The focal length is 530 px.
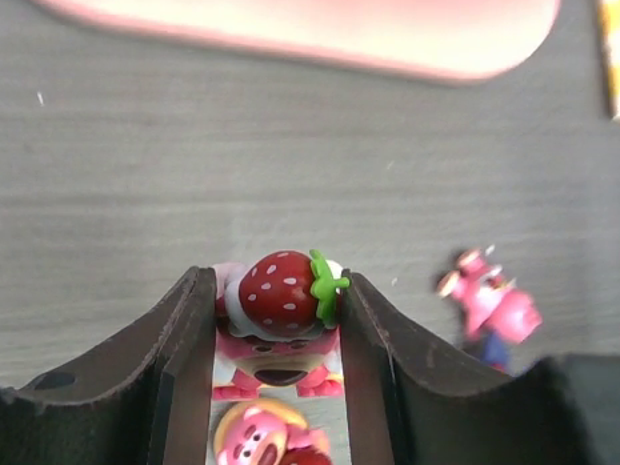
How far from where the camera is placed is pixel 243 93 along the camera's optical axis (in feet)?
1.060

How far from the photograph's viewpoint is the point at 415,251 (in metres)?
0.355

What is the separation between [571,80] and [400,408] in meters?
0.425

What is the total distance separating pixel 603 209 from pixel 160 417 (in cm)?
42.6

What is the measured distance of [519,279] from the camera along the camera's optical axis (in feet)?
1.256

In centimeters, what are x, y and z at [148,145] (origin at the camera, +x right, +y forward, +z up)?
(-9.4, 30.0, 5.0)

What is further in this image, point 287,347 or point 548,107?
point 548,107

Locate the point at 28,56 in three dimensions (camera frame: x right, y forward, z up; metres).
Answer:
(-0.157, 0.281, 0.098)

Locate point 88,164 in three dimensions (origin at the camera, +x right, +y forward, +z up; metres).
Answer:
(-0.124, 0.287, 0.038)

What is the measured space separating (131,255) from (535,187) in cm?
29.3

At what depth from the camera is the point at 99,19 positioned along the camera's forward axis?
0.903 feet

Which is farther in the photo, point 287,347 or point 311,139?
point 311,139

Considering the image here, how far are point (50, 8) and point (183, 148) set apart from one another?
108mm

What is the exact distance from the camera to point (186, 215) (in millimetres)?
304

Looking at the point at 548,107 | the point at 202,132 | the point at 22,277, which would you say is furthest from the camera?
the point at 548,107

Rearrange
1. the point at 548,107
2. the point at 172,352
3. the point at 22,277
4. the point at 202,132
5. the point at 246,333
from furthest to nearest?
the point at 548,107 > the point at 202,132 > the point at 22,277 > the point at 246,333 > the point at 172,352

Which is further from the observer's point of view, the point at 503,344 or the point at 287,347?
the point at 503,344

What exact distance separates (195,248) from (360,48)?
15.9 centimetres

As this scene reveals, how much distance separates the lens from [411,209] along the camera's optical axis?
35.7 centimetres

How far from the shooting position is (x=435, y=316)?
14.00 inches

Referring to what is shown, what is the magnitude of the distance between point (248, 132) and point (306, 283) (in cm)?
20.5

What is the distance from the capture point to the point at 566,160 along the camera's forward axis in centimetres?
41.0

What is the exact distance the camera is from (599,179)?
16.54 inches
